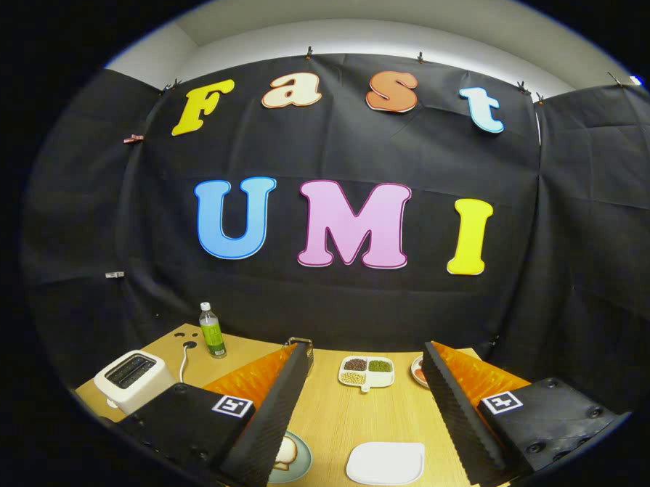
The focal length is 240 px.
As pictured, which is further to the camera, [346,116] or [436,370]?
[346,116]

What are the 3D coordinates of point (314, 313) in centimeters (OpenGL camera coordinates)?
(-4.2, -27.9, -80.6)

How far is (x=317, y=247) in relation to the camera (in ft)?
2.57

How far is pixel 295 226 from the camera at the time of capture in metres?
0.79

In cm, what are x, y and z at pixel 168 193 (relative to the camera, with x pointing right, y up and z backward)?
(-67.3, 24.3, -82.5)

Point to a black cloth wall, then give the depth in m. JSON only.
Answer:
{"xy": [362, 157], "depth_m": 0.745}

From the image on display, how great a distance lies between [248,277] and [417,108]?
949 mm

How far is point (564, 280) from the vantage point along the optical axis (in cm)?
55.9

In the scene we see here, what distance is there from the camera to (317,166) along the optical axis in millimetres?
762

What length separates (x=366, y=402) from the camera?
1.517 feet

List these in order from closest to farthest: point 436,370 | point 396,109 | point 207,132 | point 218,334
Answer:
point 436,370 → point 218,334 → point 396,109 → point 207,132

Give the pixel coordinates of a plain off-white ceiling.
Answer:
(362, 3)

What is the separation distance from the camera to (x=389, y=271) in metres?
0.77

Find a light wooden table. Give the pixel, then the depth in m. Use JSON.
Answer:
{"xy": [332, 419], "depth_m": 0.403}

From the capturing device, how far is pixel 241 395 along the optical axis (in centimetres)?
8.3

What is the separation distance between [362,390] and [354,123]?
95.1 cm

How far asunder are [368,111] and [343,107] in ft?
0.30

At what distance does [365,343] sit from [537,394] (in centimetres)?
83.4

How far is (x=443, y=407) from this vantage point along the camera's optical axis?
0.259 feet

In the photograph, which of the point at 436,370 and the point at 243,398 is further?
the point at 436,370
